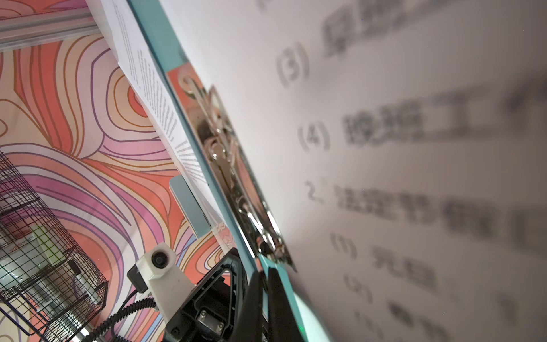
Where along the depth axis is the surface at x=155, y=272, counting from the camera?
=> I'd say 22.2 cm.
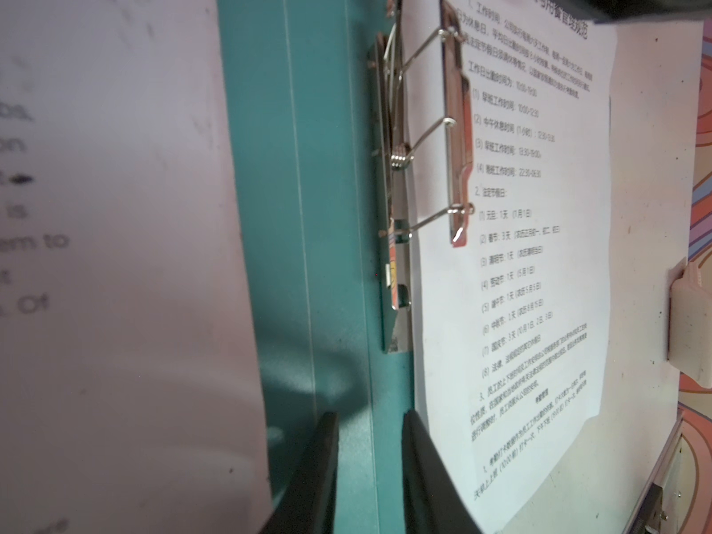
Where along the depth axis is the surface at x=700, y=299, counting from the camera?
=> I'd say 35.5 cm.
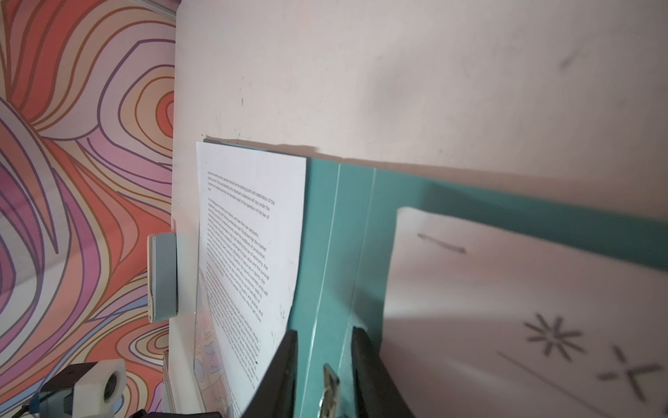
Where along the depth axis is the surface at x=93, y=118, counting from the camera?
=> I'd say 42.8 cm.
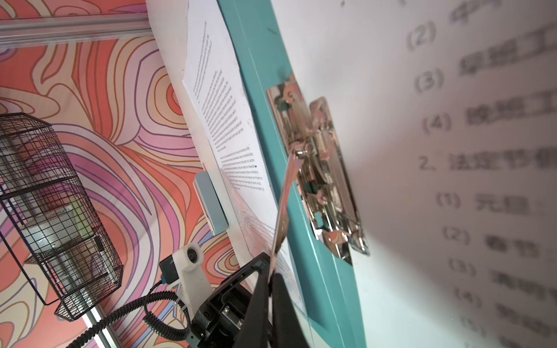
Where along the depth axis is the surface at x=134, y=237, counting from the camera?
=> I'd say 54.7 cm.
